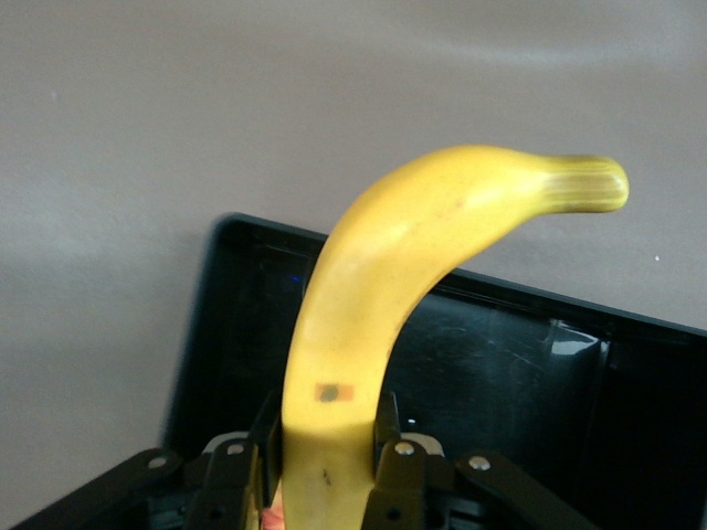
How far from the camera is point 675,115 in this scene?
0.36m

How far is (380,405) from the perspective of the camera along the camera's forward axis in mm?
149

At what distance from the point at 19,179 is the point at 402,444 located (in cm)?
32.8

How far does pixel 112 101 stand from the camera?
30.6 cm

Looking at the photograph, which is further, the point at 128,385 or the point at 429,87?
the point at 429,87

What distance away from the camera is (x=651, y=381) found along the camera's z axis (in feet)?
0.99

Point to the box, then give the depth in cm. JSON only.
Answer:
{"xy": [497, 364], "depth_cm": 33.9}

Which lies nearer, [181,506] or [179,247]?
[181,506]

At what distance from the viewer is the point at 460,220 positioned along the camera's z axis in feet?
0.42

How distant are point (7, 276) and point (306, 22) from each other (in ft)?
0.93

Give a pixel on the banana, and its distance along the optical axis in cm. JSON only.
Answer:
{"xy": [376, 287], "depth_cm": 12.8}

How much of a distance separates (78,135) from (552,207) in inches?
12.61

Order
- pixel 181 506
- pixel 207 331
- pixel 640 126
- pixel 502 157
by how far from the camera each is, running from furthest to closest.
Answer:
pixel 640 126, pixel 207 331, pixel 502 157, pixel 181 506

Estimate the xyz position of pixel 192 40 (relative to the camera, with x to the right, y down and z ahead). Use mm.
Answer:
(-121, -169, 312)

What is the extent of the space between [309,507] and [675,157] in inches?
15.77

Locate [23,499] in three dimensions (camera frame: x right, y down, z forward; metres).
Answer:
(-0.236, 0.163, 0.302)

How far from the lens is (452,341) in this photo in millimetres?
334

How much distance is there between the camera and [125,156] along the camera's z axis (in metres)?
0.31

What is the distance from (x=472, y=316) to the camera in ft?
1.10
